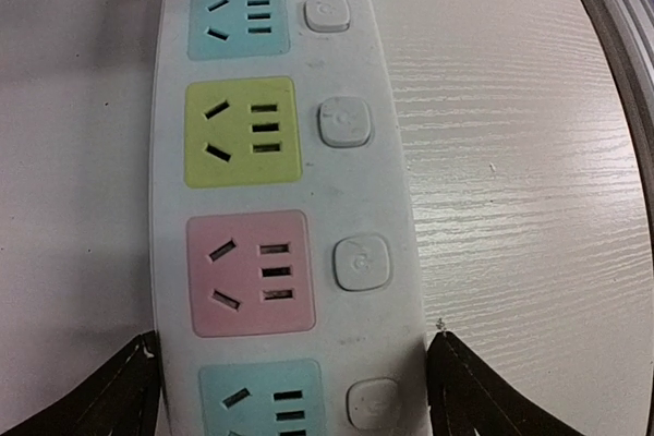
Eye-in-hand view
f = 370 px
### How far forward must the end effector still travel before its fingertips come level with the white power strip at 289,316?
0.7 cm

